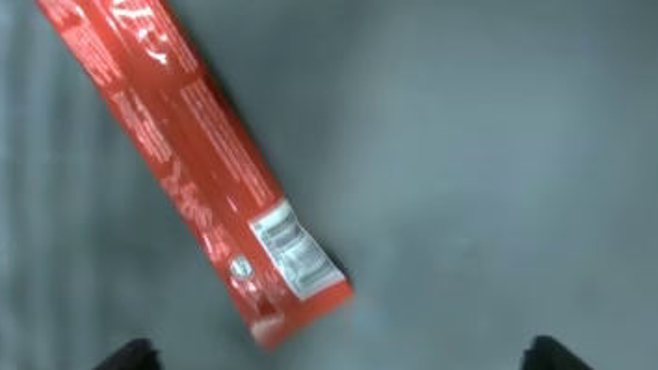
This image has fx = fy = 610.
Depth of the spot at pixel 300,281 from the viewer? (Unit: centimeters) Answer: 19.2 centimeters.
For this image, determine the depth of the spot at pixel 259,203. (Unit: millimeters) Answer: 181 millimeters.
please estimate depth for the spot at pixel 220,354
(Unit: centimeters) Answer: 20.2 centimeters.
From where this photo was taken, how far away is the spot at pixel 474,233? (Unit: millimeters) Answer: 190 millimeters.
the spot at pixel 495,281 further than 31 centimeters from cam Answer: Nope.
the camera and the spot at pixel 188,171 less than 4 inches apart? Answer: Nope.
